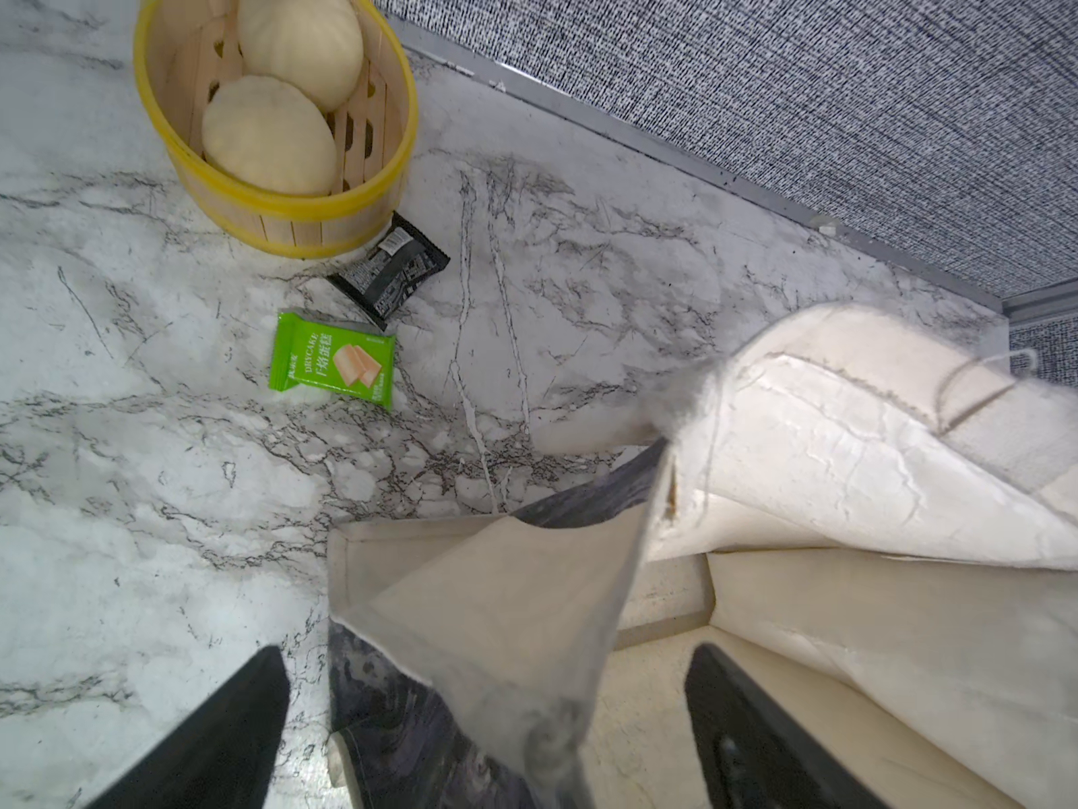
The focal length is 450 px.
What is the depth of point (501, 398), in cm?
36.3
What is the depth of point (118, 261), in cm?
28.7
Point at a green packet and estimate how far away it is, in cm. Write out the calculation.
Position in the image: (332, 358)
Opposite edges: (273, 349), (392, 369)
Size in pixels = √((392 − 273)² + (369 − 349)²) = 121 px
Physical size ≈ 7.9 cm
Distance = focal length × physical size / size in pixels = 450 × 7.9 / 121 = 29.4 cm
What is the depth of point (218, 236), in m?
0.308
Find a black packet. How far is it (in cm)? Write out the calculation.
Position in the image: (381, 279)
Opposite edges: (356, 303), (422, 234)
Size in pixels = √((422 − 356)² + (303 − 234)²) = 95 px
Physical size ≈ 7.1 cm
Distance = focal length × physical size / size in pixels = 450 × 7.1 / 95 = 33.6 cm
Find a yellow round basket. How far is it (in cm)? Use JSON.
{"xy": [184, 43], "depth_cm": 27.4}
